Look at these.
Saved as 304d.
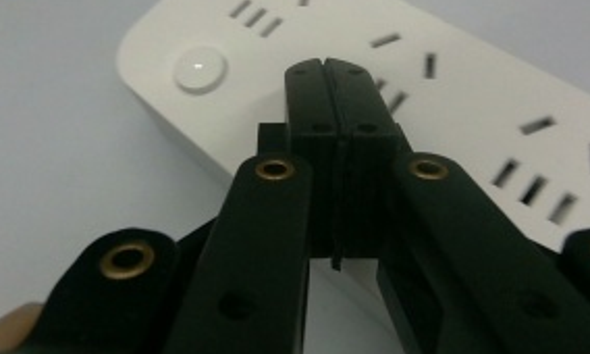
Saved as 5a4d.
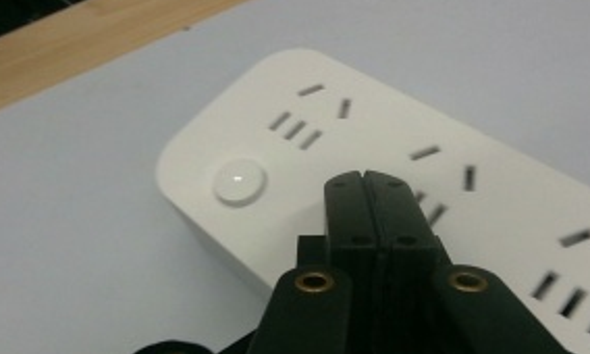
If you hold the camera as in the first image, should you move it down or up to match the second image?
up
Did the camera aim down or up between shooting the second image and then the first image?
down
